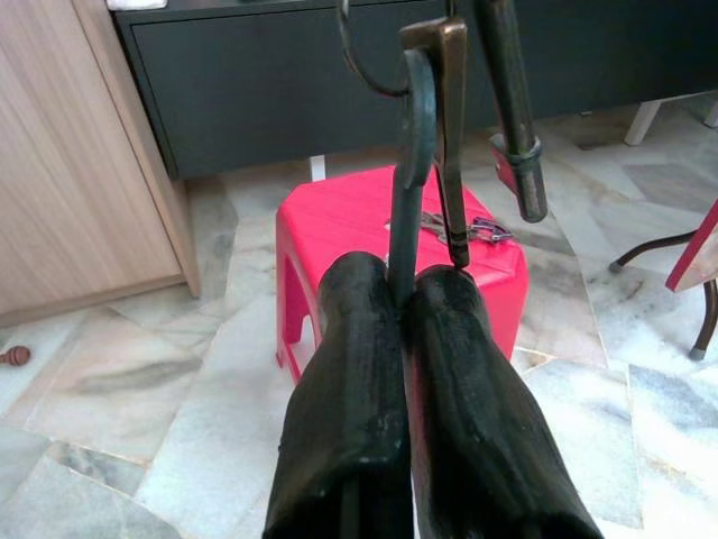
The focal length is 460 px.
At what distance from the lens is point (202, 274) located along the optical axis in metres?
1.152

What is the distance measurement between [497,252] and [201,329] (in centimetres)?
72.2

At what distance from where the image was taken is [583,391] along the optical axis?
0.940 metres

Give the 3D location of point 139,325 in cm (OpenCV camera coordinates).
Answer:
(-51.2, 13.5, 103.9)

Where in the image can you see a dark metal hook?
[417,125]

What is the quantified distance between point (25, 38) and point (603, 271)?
4.209 feet

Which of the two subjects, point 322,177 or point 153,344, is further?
point 322,177

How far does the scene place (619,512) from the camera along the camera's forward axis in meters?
0.776

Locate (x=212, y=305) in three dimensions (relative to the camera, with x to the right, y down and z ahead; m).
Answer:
(-0.358, 0.095, 1.083)

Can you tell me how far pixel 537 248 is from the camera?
4.078 feet

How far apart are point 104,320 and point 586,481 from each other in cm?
105.9

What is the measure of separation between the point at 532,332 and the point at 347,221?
2.058 ft

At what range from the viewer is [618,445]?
0.862 m

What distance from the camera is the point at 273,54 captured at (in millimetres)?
926

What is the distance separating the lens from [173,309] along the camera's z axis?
3.520ft

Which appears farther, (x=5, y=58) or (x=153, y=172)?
(x=153, y=172)

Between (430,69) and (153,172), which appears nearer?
(430,69)

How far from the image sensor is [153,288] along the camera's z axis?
3.443ft
